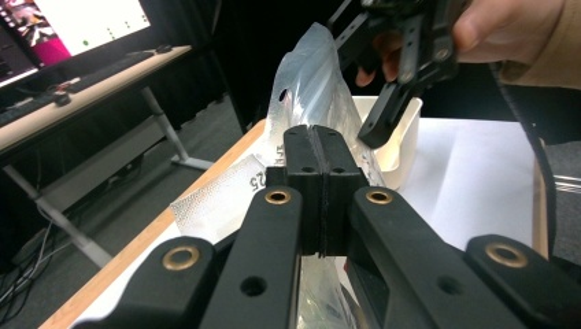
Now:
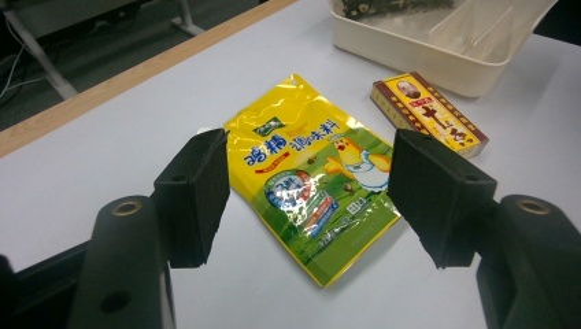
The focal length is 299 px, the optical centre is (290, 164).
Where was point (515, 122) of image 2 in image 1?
[429, 200]
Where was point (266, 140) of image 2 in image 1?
hidden
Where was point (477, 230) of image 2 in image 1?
on the gripper
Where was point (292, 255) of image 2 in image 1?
out of view
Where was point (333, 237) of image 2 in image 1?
out of view
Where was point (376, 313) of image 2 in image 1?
out of view
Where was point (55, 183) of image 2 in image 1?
out of view
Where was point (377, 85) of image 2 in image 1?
hidden
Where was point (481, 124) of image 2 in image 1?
hidden
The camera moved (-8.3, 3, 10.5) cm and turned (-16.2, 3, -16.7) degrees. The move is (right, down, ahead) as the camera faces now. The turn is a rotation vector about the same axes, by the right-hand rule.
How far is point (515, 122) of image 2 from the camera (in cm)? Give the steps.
In image 1: (429, 200)
Lens distortion: small
Without the rotation = (429, 200) rotated by (16.2, -3, 16.7) degrees = (406, 151)
Disparity in x = 406 - 515 = -109 px
Pixels from centre = 406 - 290 = 116 px
Depth = (focal length * move right - pixels from centre * move ahead) / disparity = (299 * (-8.3) - 116 * 10.5) / (-109) = (-2481.7 - 1218) / (-109) = -3699.7 / (-109) = 33.9 cm
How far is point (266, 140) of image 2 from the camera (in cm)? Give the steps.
In image 1: hidden, so can't triangulate
Depth ≈ 30.3 cm
